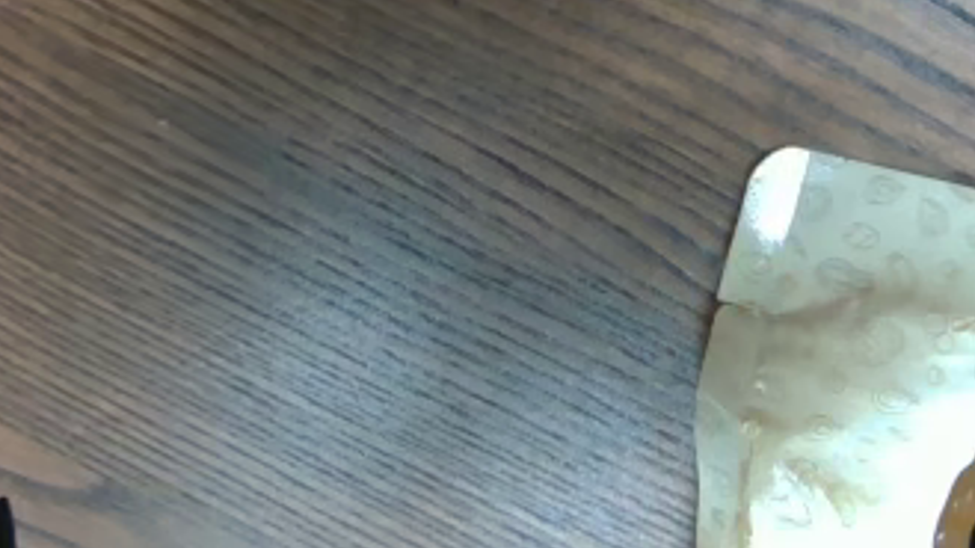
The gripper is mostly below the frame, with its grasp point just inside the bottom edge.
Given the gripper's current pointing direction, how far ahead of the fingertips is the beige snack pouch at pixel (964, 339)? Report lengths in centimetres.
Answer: 6.0 centimetres.
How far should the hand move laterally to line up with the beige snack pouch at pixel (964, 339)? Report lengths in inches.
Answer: Right: 3.3 inches.
